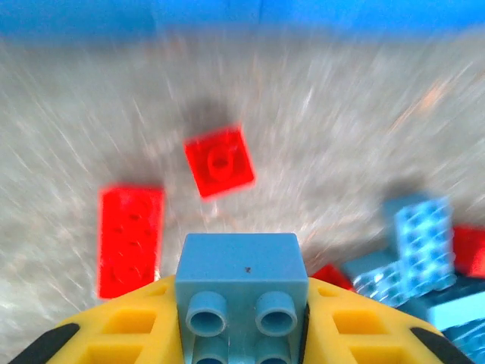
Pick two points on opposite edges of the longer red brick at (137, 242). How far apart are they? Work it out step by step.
Real size ~ 3.3 cm
Edges: (98, 241), (161, 244)
Size in the image = sqrt((161 - 98)**2 + (244 - 241)**2) = 63 px
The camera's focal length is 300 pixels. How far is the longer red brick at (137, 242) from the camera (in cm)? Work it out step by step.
Depth = focal length * real size / size in the image = 300 * 3.3 / 63 = 15.7 cm
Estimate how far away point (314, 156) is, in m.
0.189
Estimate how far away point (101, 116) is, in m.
0.169
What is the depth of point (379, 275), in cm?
19.1
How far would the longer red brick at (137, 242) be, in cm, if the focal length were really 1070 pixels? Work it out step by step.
Depth = focal length * real size / size in the image = 1070 * 3.3 / 63 = 56.0 cm
